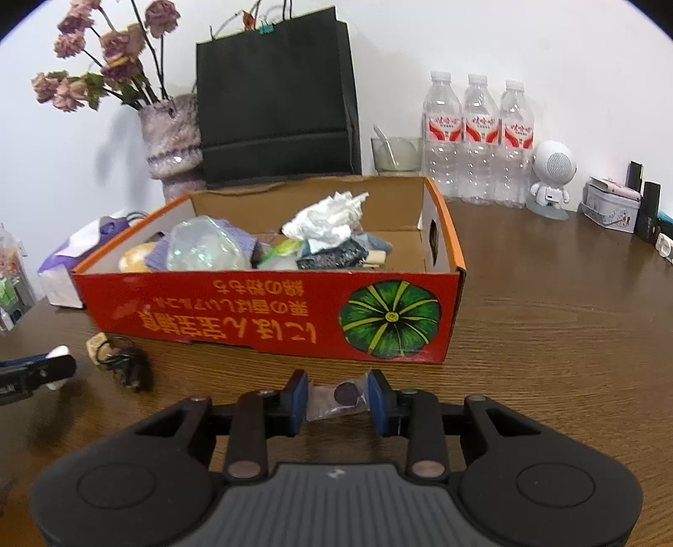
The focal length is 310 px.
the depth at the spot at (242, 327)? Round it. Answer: 8 in
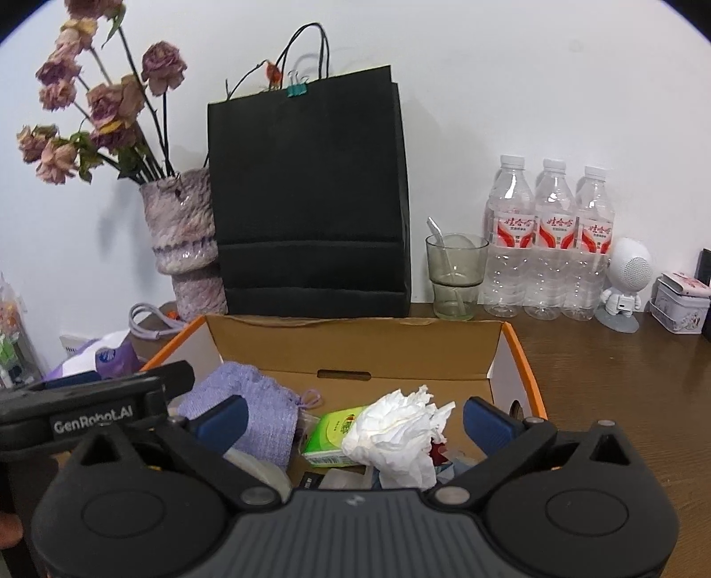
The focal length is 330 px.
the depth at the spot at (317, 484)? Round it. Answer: 9 in
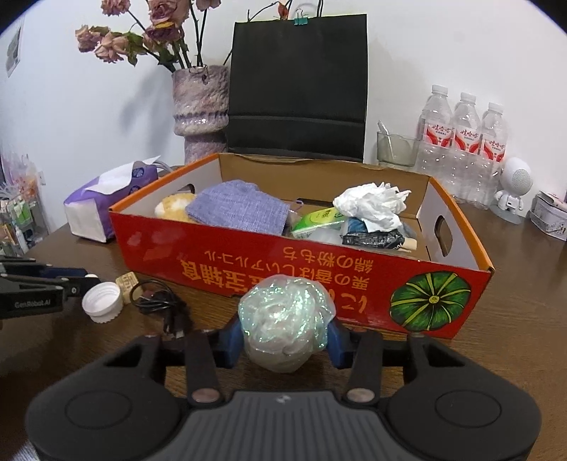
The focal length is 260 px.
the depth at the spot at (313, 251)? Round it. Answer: 7 in
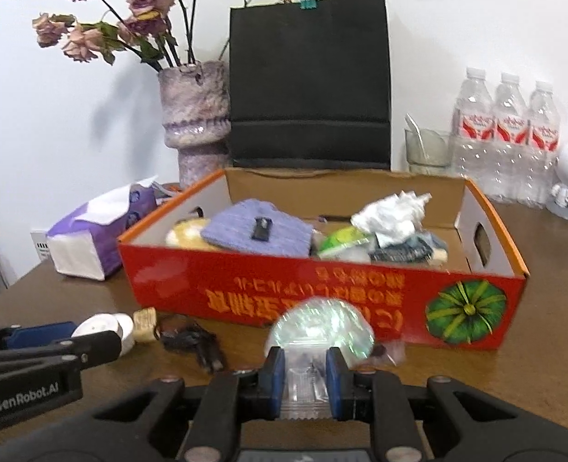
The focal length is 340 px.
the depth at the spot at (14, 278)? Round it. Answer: 51 in
